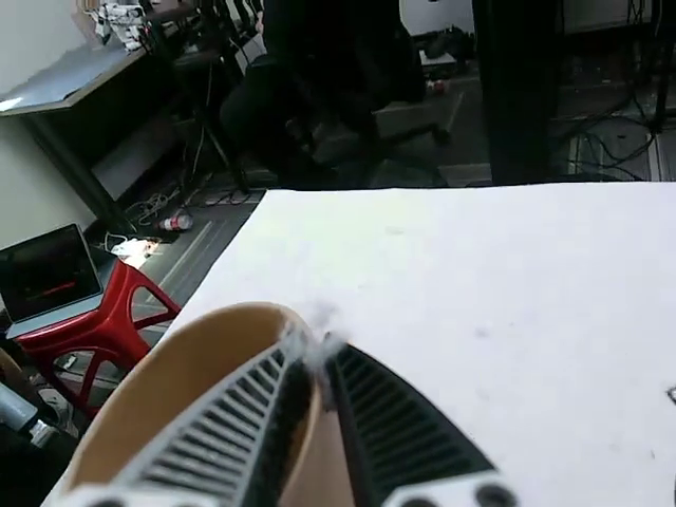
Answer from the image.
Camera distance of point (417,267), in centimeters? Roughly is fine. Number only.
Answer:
52
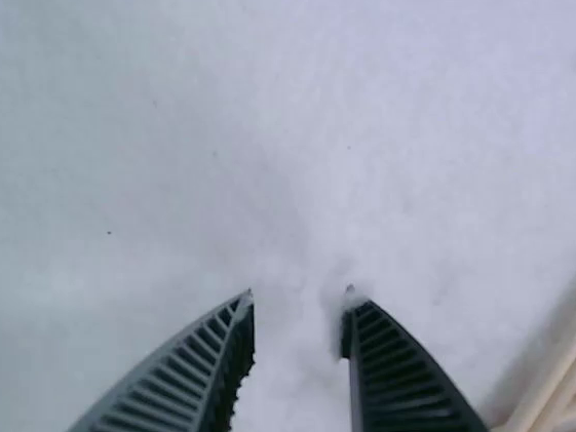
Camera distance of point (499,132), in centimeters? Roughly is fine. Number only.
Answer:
14
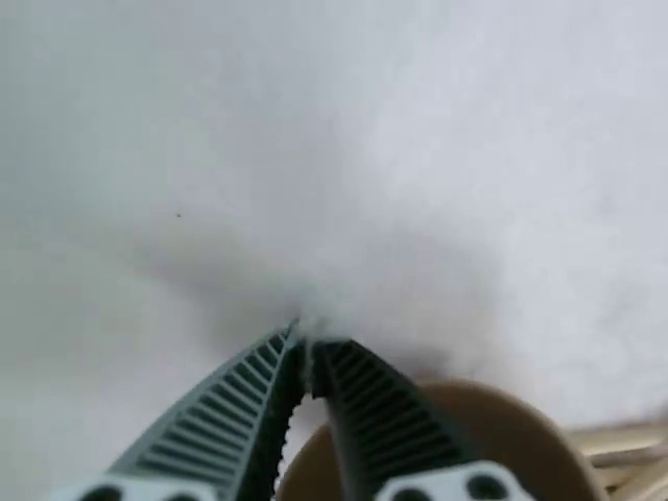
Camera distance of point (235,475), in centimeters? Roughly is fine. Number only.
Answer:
8
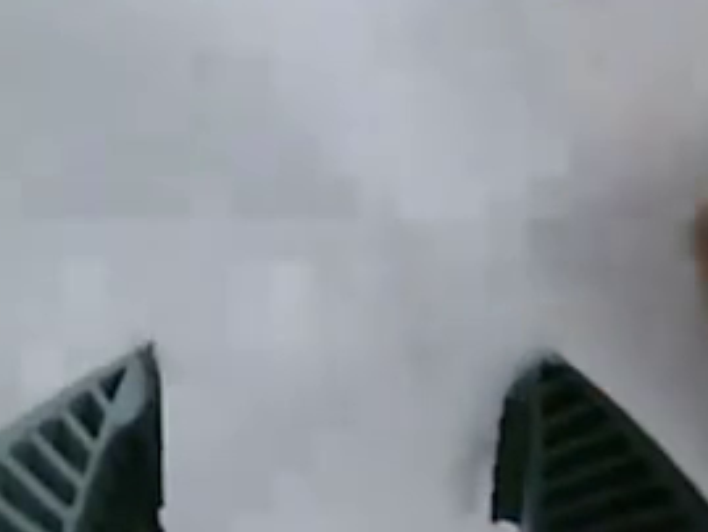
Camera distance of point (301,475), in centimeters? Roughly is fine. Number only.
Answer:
15
